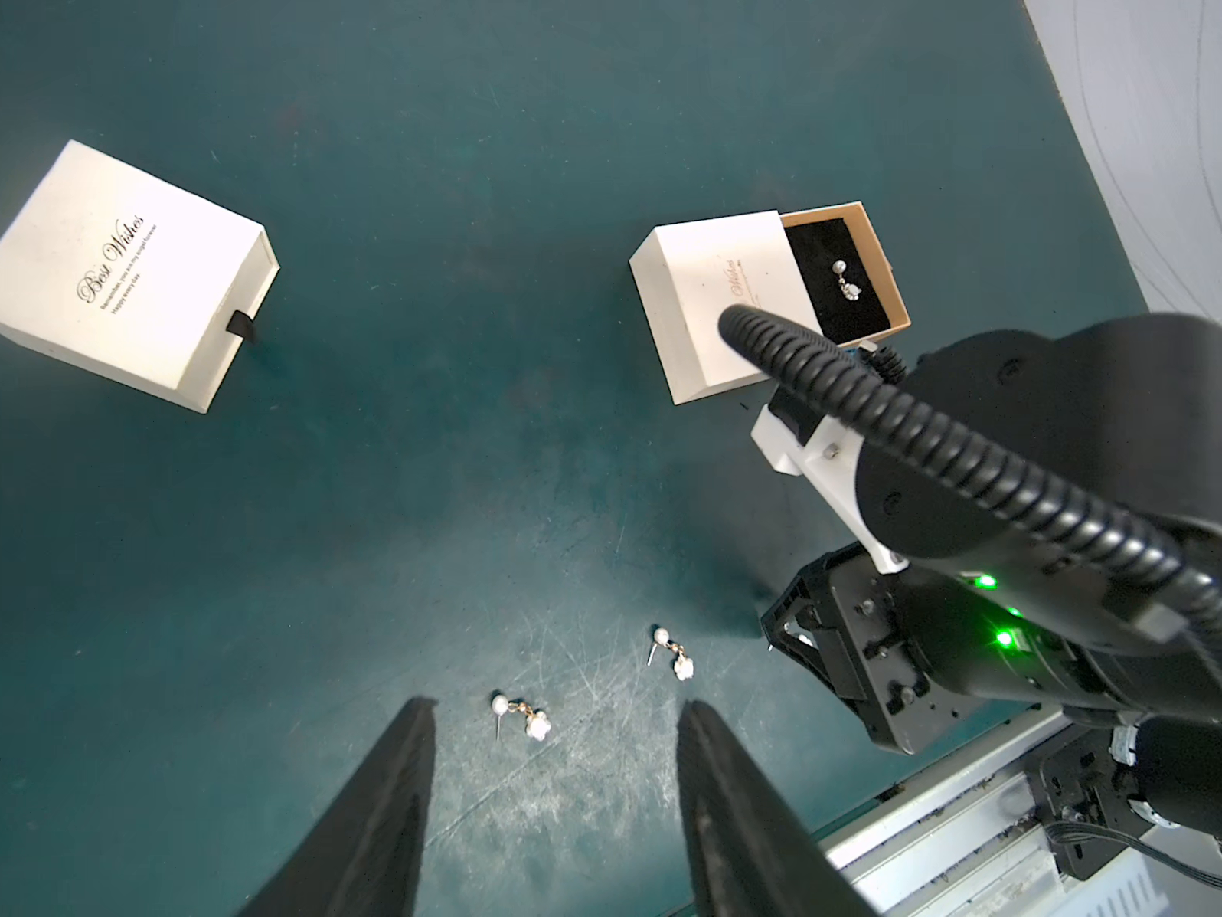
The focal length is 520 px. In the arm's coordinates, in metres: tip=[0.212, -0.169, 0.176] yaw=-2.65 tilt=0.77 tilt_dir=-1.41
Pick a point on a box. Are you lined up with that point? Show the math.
Box: pixel (118, 273)
Going straight down, the gripper lands at: (453, 641)
Gap right in the image ≈ -0.146 m
Gap up in the image ≈ 0.139 m
Image right, in the arm's axes = (cos(yaw), sin(yaw)) = (cos(-2.65), sin(-2.65)) = (-0.882, -0.472)
Image up, in the arm's axes = (-sin(yaw), cos(yaw)) = (0.472, -0.882)
Move = gap right × image right + gap up × image up = -0.146 × (-0.882, -0.472) + 0.139 × (0.472, -0.882) = (0.194, -0.054) m
New position = tip + move = (0.212, -0.169) + (0.194, -0.054) = (0.406, -0.223) m
Distance to move = √(0.194² + (-0.054)²) = 0.201 m
Lined up (within 0.02 m)? 0.201 ≥ 0.02, so no
